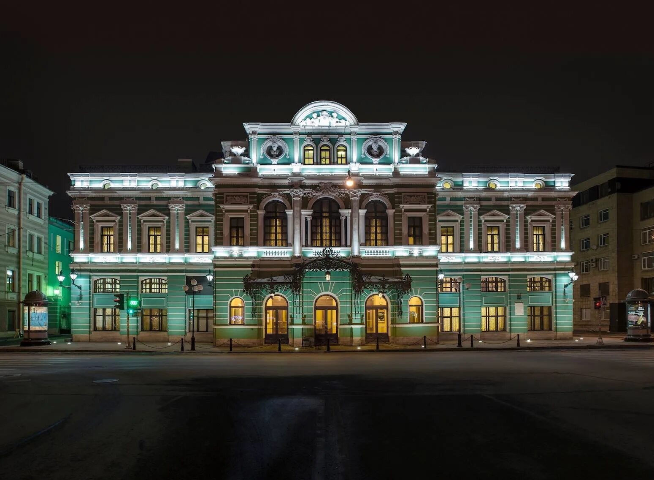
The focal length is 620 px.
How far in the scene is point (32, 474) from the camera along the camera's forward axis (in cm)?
977

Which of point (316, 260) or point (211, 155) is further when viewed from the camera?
point (211, 155)

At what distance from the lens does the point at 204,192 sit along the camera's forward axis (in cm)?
4549

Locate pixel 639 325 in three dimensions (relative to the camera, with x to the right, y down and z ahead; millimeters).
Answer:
(22208, 6043, 44288)

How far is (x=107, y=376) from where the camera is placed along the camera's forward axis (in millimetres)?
22711

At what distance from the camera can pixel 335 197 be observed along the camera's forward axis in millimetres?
41943

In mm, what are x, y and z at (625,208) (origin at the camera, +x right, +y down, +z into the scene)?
(29381, -3091, 61252)

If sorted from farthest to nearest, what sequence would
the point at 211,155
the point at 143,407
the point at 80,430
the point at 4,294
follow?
the point at 211,155, the point at 4,294, the point at 143,407, the point at 80,430

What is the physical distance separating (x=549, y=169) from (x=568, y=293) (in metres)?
9.47

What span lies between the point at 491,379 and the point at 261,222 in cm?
2361

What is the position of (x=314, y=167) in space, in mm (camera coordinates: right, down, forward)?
(-873, -4933, 42192)

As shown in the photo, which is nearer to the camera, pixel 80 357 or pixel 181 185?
pixel 80 357

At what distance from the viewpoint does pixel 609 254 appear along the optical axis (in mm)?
62275

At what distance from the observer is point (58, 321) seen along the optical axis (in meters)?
59.7

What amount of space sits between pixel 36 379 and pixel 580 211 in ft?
199

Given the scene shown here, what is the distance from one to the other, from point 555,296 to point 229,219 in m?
24.8

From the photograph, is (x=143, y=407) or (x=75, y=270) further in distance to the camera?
(x=75, y=270)

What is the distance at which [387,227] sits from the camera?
4232 centimetres

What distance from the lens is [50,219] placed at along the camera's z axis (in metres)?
59.4

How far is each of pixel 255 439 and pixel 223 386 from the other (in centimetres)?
789

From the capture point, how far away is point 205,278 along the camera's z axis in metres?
44.9

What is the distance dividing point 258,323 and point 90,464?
102ft

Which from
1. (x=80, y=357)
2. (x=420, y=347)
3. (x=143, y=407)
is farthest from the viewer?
(x=420, y=347)
